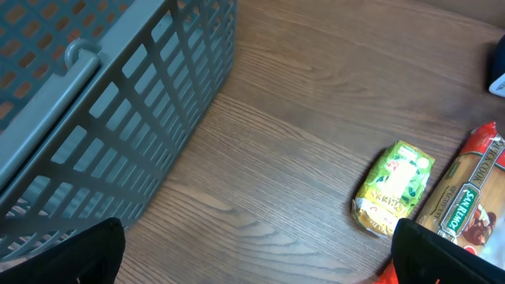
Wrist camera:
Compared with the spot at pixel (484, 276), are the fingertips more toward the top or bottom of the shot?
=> Top.
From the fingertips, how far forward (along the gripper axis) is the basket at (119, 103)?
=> 0.122m forward.
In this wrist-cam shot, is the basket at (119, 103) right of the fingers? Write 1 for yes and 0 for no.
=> 0
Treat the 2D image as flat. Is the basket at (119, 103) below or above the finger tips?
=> Above.
